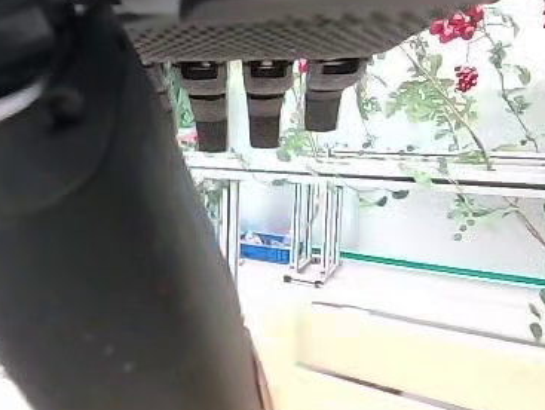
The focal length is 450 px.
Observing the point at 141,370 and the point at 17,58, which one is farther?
the point at 141,370

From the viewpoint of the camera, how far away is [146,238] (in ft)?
0.20

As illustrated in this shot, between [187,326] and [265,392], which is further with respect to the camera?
[265,392]

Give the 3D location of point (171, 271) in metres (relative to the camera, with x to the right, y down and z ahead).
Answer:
(-0.015, 0.010, 0.067)

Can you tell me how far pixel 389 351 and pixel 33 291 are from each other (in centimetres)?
35.2

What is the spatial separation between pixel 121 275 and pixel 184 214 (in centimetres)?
1.3

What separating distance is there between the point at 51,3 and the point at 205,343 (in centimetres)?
5.7

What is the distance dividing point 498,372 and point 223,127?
0.970ft

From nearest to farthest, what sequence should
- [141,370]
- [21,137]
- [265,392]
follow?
[21,137]
[141,370]
[265,392]

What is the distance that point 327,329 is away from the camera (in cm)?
38.9

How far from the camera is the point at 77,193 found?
0.05m

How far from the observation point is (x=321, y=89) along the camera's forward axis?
148mm

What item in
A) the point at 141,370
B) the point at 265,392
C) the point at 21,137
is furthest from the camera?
the point at 265,392

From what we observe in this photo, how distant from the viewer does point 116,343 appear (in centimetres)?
6.8

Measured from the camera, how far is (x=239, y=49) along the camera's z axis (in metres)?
0.08

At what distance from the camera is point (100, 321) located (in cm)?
6.4

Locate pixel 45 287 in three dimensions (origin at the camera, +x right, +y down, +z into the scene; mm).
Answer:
(-32, 11, 59)

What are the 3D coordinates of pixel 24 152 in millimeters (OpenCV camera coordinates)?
(-30, -6, 50)

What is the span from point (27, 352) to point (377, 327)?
34.2 cm

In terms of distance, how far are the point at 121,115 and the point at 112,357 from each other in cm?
3.8

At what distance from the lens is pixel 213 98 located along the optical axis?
15.0 centimetres

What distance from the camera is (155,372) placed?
73 millimetres

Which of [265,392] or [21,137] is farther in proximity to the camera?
[265,392]
